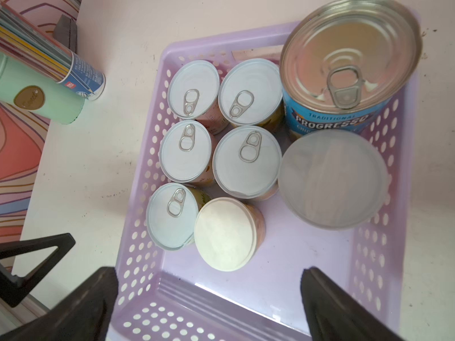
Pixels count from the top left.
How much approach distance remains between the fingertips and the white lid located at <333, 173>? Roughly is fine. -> 8 centimeters
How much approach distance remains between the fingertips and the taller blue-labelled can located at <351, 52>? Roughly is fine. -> 10 centimeters
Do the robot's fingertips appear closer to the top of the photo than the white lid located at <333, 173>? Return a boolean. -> false
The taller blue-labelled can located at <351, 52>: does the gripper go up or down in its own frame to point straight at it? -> up
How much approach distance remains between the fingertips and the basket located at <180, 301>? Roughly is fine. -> 11 centimeters
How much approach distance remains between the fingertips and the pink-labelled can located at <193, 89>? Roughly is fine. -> 21 centimeters
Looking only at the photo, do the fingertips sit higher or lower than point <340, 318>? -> higher
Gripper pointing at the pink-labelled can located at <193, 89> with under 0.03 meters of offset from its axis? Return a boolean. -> false
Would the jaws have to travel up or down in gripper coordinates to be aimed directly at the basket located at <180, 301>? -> down
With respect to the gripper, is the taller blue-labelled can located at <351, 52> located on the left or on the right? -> right
